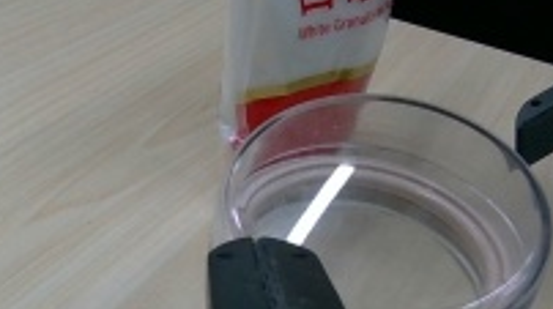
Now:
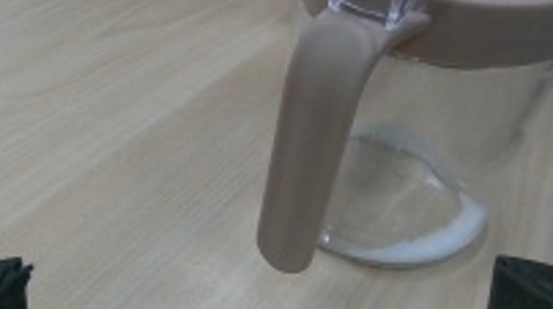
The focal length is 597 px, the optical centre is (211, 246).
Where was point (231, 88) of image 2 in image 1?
[164, 285]
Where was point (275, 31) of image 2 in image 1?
[213, 207]
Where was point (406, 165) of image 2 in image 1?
out of view
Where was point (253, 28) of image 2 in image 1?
[192, 200]
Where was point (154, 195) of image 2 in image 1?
out of view
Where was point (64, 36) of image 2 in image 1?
out of view
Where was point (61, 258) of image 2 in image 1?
out of view
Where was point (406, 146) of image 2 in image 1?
out of view
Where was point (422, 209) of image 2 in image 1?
out of view
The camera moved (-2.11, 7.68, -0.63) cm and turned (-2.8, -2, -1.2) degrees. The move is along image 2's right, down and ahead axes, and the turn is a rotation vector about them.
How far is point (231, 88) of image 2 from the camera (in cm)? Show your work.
Same point in image 1: (164, 285)
Lens distortion: small
Corrected for the turn = (164, 285) rotated by (2.8, 2, 1.2) degrees = (184, 255)
Disparity in y = 255 - 88 = 167 px
Pixels from centre = 255 - 246 = 9 px
Depth = (focal length * move down - pixels from centre * move ahead) / disparity = (597 * 7.68 - 9 * (-0.63)) / 167 = (4584.96 - (-5.67)) / 167 = 4590.63 / 167 = 27.5 cm
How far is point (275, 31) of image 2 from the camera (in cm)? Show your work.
Same point in image 1: (213, 207)
Lens distortion: small
Corrected for the turn = (213, 207) rotated by (2.8, 2, 1.2) degrees = (235, 178)
Disparity in y = 178 - 31 = 147 px
Pixels from centre = 178 - 246 = -68 px
Depth = (focal length * move down - pixels from centre * move ahead) / disparity = (597 * 7.68 - (-68) * (-0.63)) / 147 = (4584.96 - 42.84) / 147 = 4542.12 / 147 = 30.9 cm
